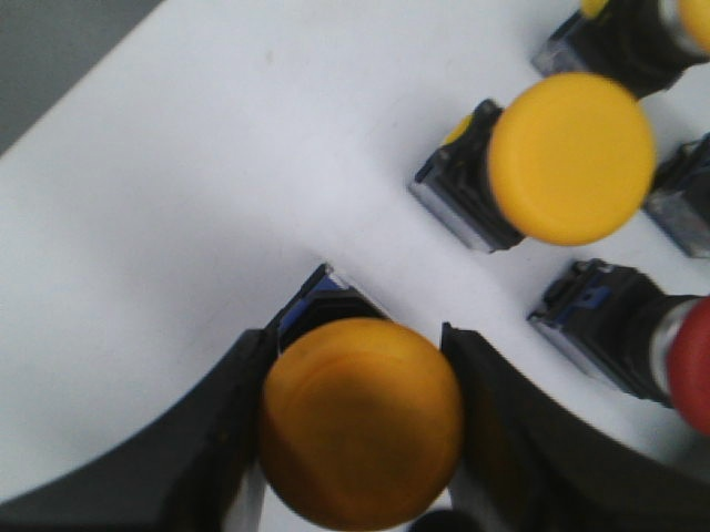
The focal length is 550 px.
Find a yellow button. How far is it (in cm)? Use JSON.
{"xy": [570, 150], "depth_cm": 12.2}
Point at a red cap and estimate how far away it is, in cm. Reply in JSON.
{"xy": [689, 357], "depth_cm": 13.0}
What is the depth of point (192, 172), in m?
0.18
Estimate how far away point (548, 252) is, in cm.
20.3
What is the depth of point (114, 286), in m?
0.18
